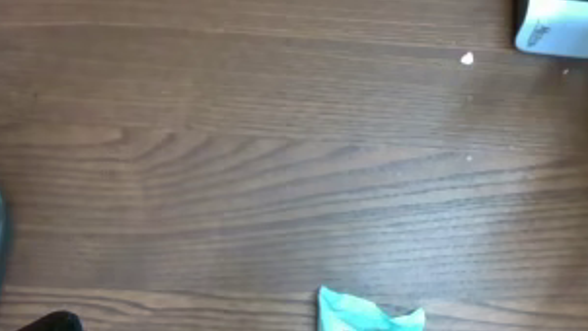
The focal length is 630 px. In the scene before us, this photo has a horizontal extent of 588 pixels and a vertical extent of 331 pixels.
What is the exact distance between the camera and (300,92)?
0.529 metres

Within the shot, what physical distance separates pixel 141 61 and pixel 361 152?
0.632ft

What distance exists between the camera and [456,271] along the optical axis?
49.0 cm

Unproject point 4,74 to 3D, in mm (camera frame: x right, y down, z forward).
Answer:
(-222, -72, 539)

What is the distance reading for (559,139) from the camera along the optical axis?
1.677 ft

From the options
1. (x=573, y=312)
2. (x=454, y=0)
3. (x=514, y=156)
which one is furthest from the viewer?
(x=454, y=0)

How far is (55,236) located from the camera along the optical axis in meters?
0.508

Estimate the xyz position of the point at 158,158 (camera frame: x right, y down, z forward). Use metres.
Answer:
(-0.102, -0.006, 0.519)

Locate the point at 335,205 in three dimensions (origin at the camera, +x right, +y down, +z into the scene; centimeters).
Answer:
(3.5, 3.1, 50.6)

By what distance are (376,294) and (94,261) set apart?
0.209 metres

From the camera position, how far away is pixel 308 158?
0.515 meters

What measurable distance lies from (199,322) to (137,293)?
0.050 meters

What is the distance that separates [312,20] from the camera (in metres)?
0.543

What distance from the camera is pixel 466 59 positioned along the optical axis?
0.531 m

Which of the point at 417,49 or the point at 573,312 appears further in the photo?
the point at 417,49

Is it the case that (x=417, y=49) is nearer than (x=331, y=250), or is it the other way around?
(x=331, y=250)

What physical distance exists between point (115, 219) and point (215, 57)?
0.485ft

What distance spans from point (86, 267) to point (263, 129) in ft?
0.536

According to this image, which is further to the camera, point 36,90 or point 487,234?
point 36,90

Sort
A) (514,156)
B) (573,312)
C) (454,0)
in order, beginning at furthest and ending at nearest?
(454,0)
(514,156)
(573,312)

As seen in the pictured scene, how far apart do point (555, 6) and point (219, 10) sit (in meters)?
0.280

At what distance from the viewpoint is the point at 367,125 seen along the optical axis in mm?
520

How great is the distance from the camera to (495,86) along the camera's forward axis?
0.524 m
